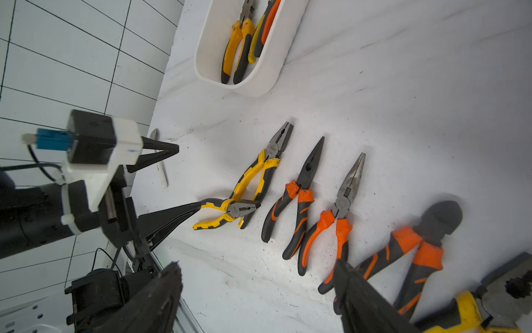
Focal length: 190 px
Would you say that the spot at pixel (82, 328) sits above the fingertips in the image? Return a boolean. False.
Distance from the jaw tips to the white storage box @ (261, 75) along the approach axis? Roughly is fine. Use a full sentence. Moving straight along its axis, the tool tip reaches the level of the white storage box @ (261, 75) after 23 cm.
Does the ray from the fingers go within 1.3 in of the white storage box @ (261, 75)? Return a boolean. False
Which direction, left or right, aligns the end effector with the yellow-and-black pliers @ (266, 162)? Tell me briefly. The yellow-and-black pliers @ (266, 162) is positioned to the gripper's right.
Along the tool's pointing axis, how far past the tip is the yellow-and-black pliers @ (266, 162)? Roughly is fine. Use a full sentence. Looking down the gripper's axis, the fingertips are behind the yellow-and-black pliers @ (266, 162) by 19 cm.
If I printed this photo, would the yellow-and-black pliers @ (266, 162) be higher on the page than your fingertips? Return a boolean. True.
